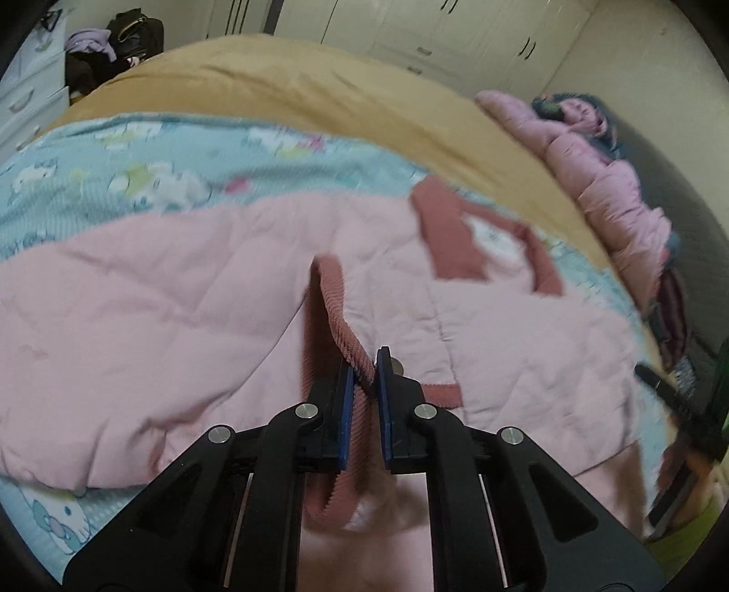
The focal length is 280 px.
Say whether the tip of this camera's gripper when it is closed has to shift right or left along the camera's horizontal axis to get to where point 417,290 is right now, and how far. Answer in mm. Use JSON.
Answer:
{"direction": "right", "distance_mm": 38}

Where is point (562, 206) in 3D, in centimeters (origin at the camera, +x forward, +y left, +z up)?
(67.1, -60.7, 25.4)

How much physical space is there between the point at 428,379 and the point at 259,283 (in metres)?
0.113

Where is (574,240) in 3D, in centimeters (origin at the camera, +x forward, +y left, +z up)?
(53.3, -51.2, 12.1)

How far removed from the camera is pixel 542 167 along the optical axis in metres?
0.896

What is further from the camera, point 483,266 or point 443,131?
point 443,131

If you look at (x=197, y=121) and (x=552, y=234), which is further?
(x=552, y=234)

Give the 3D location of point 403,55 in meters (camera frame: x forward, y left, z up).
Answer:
(1.656, -0.322, 1.883)

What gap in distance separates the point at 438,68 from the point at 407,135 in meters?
2.098

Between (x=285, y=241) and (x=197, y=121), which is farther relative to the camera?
(x=197, y=121)

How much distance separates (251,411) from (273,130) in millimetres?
344

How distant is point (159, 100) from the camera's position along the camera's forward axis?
11.37 inches

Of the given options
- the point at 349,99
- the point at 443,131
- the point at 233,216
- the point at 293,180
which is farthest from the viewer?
the point at 443,131

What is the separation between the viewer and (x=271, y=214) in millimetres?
196

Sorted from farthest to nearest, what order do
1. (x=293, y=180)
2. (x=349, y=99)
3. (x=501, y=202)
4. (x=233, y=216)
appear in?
(x=349, y=99)
(x=501, y=202)
(x=293, y=180)
(x=233, y=216)

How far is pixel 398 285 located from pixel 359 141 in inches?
10.21

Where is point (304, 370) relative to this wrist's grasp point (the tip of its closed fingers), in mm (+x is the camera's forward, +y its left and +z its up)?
(16, 32, -9)

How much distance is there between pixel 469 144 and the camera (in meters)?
0.593

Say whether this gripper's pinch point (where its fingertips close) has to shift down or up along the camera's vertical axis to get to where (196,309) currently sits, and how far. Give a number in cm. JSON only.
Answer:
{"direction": "up", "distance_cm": 2.4}

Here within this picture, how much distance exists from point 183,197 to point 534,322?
323 mm

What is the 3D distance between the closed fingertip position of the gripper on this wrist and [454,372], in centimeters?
5.8

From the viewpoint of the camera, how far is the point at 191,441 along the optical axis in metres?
0.097

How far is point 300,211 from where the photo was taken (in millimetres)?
207

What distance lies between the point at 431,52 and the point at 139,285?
2.526 metres

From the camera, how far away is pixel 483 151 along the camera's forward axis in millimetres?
605

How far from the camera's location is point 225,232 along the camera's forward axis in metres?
0.168

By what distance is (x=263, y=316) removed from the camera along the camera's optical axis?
15.4 cm
